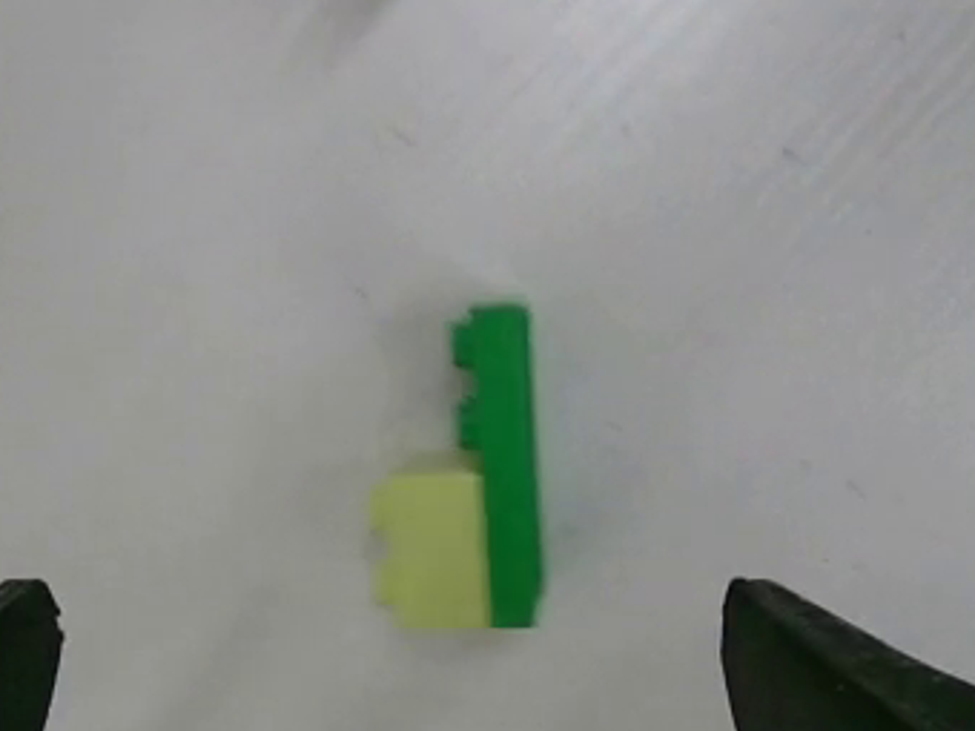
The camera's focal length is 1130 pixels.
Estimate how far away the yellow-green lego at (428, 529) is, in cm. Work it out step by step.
Physical size ≈ 3.4 cm
Endpoints: (424, 461), (435, 630)
Size in pixels = √((435 - 424)² + (630 - 461)²) = 169 px
Distance = focal length · physical size / size in pixels = 1130 · 3.4 / 169 = 22.7 cm
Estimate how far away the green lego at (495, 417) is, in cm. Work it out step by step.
Physical size ≈ 6.3 cm
Endpoints: (488, 305), (508, 625)
Size in pixels = √((508 - 488)² + (625 - 305)²) = 321 px
Distance = focal length · physical size / size in pixels = 1130 · 6.3 / 321 = 22.2 cm
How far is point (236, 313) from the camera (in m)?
0.252
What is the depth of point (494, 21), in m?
0.232
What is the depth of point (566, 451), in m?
0.245
